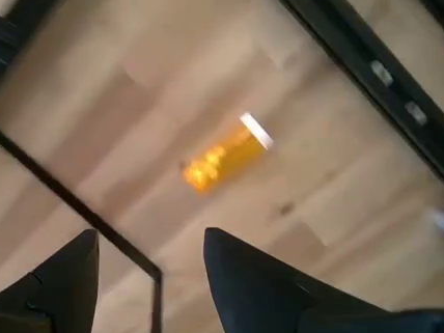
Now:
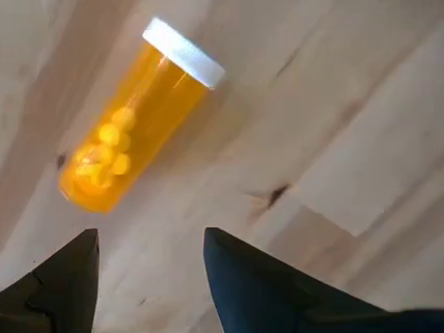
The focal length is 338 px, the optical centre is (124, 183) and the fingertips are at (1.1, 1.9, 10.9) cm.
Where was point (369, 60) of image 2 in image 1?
[342, 154]
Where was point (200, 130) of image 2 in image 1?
[254, 168]
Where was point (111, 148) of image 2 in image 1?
[211, 165]
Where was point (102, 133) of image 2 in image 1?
[208, 156]
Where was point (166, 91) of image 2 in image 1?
[244, 145]
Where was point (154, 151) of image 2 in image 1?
[229, 173]
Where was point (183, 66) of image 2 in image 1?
[255, 135]
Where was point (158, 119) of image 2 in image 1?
[238, 157]
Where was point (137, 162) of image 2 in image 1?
[222, 173]
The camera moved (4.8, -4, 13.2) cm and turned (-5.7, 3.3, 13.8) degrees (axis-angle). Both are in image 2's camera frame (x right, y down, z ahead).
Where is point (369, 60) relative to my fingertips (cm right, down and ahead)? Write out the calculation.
In image 1: (342, 154)
Lens distortion: small
With the camera's turn undone = (342, 154) rotated by (5.7, -3.3, -13.8) degrees = (303, 73)
Parallax in x = 303 - 369 = -66 px
Pixels from centre = 303 - 124 = 179 px
Depth = (focal length * move right - pixels from centre * move ahead) / parallax = (338 * 4.8 - 179 * 13.2) / (-66) = (1622.4 - 2362.8) / (-66) = -740.4 / (-66) = 11.2 cm
Right of the camera: about 8.3 cm
Down from the camera: about -4.1 cm
Offset = (right, down, depth) - fingertips = (8.3, -4.1, 11.2) - (1.1, 1.9, 10.9) = (7.2, -6.0, 0.3) cm
Between the fingers? no
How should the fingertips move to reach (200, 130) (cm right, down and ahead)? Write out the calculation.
In image 1: (254, 168)
Lens distortion: small
With the camera's turn undone = (254, 168) rotated by (5.7, -3.3, -13.8) degrees = (223, 107)
Parallax in x = 223 - 200 = 23 px
Pixels from centre = 223 - 124 = 99 px
Depth = (focal length * move right - pixels from centre * move ahead) / parallax = (338 * 4.8 - 99 * 13.2) / 23 = (1622.4 - 1306.8) / 23 = 315.6 / 23 = 13.7 cm
Right of the camera = (x - centre x) * depth / focal length = (200 - 124) * 13.7 / 338 = 3.1 cm
Down from the camera = (y - centre y) * depth / focal length = (130 - 183) * 13.7 / 338 = -2.1 cm
Offset = (right, down, depth) - fingertips = (3.1, -2.1, 13.7) - (1.1, 1.9, 10.9) = (2.0, -4.0, 2.8) cm
Between the fingers? no
